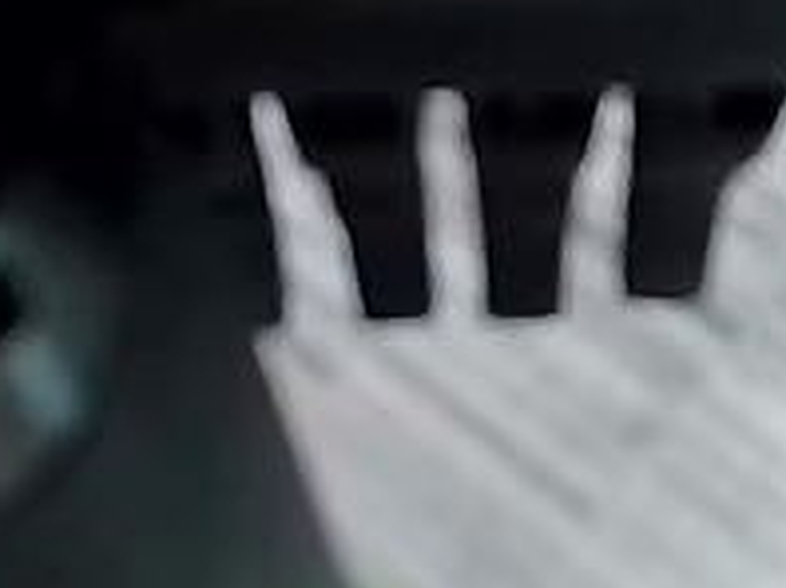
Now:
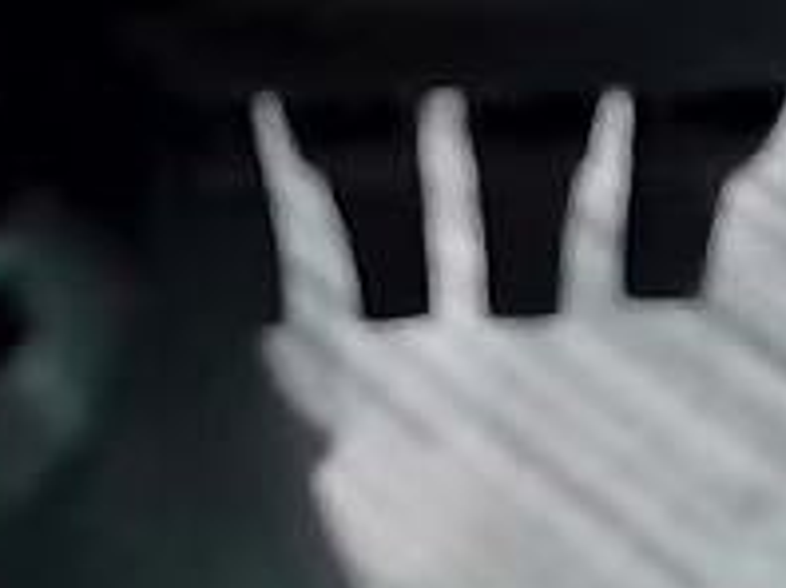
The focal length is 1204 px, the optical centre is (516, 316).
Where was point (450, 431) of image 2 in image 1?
[349, 367]
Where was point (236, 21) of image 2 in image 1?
on the gripper
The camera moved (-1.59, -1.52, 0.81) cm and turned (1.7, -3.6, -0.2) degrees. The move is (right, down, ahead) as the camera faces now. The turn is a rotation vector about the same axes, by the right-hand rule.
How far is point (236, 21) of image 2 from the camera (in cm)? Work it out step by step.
Match in image 1: it moves with the camera, so can't triangulate
Estimated depth ≈ 6.7 cm
